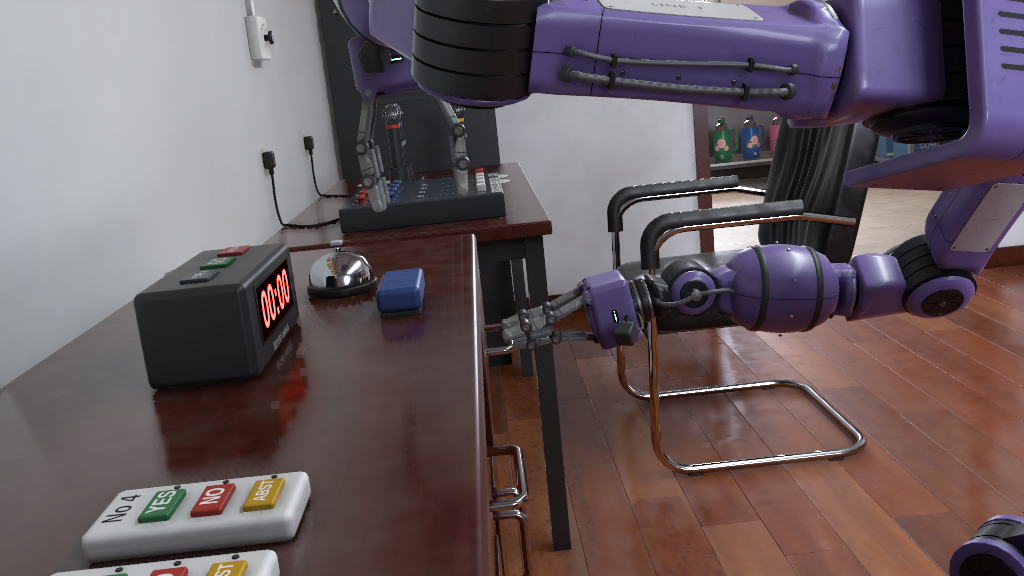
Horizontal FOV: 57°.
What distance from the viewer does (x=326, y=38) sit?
3.235 meters

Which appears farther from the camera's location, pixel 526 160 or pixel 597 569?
pixel 526 160

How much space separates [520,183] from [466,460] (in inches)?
80.91

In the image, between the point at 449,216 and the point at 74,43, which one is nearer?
the point at 74,43

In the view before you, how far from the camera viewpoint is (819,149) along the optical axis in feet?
8.303

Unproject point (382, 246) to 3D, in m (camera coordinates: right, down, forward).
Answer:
(-0.204, -0.065, 1.486)

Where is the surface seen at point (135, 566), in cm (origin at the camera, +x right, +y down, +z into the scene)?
(-19.5, 14.4, 49.0)

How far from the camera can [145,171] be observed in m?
1.428

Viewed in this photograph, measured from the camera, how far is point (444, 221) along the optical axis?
2.053 metres

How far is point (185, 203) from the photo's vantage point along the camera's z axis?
160.4cm

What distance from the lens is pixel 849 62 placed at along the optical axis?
70.1cm

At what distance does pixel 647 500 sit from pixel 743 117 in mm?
5980

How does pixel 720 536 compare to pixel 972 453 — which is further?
pixel 972 453

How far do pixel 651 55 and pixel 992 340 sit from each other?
9.969 ft

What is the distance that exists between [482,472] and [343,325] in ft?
1.450

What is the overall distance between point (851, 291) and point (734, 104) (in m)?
0.666

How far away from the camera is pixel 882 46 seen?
0.698m

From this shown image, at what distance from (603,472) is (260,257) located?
1.736 metres

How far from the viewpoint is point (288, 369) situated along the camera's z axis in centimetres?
87.5

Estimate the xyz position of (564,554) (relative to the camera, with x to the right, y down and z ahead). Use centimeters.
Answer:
(11.8, 60.1, 212.9)

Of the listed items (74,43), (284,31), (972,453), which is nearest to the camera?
(74,43)

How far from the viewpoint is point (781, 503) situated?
2.263 meters

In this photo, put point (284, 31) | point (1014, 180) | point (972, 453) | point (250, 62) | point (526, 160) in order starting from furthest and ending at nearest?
point (526, 160) > point (284, 31) > point (972, 453) > point (250, 62) > point (1014, 180)
